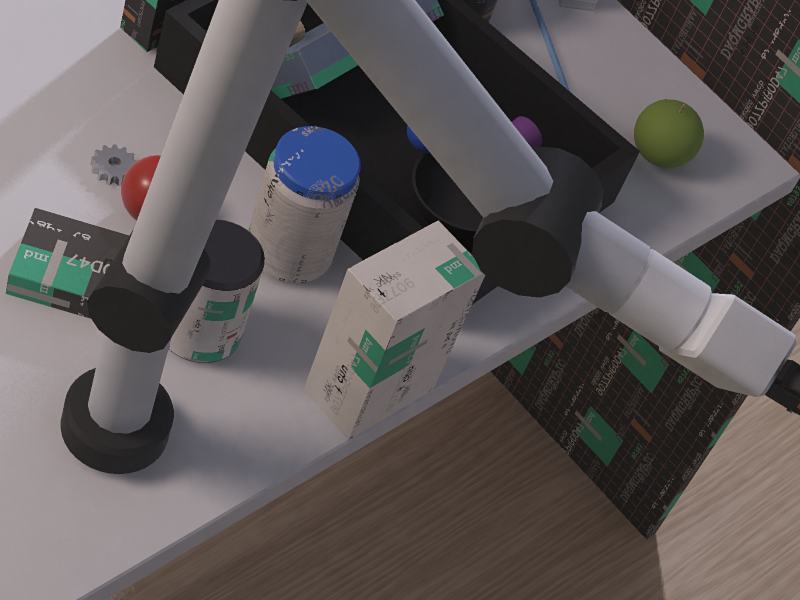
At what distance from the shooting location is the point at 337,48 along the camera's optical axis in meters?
1.836

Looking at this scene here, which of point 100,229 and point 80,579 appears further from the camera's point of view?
point 100,229

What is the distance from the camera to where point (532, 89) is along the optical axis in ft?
6.251

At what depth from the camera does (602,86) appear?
201.9cm

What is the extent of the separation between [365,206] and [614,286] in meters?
0.518

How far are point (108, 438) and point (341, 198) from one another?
289mm

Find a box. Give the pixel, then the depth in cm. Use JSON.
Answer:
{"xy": [392, 328], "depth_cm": 155.3}

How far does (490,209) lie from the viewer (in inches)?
49.69

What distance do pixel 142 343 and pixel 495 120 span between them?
0.366 meters

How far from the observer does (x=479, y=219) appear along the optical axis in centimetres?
185.6

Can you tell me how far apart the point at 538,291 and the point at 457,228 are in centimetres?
51.5

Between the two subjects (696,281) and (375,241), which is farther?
(375,241)

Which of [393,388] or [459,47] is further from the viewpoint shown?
[459,47]

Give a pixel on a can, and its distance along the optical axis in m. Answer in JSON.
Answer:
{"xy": [221, 296], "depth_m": 1.609}

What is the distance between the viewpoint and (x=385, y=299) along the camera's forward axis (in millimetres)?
1555

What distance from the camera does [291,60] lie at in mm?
1822

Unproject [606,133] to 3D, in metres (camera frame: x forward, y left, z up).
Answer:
(1.869, -0.194, 0.157)

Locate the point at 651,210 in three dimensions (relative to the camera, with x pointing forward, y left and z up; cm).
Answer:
(192.9, -24.4, 8.7)

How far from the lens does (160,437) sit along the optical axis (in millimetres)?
1589
